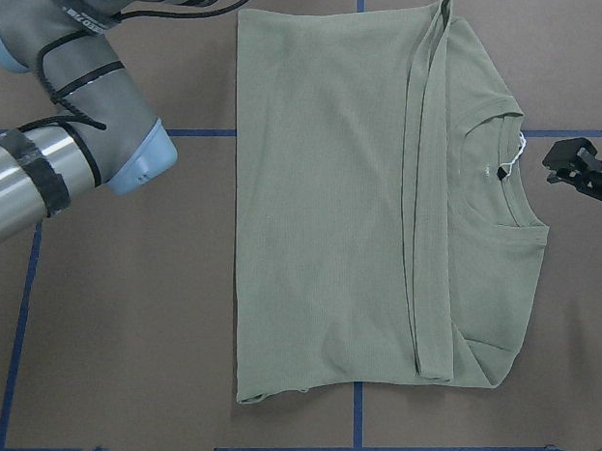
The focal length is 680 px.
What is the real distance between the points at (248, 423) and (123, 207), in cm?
31.7
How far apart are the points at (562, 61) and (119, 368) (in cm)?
70.0
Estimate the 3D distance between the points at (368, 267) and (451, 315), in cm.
11.6
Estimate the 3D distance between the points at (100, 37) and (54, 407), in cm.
42.1
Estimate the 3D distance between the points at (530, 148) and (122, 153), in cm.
51.2
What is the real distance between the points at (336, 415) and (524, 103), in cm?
47.4
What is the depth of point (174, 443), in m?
0.760
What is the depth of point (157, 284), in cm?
82.4
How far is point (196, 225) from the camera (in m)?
0.853
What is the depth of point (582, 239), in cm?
85.2
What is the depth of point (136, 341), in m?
0.798
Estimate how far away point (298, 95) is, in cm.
89.6
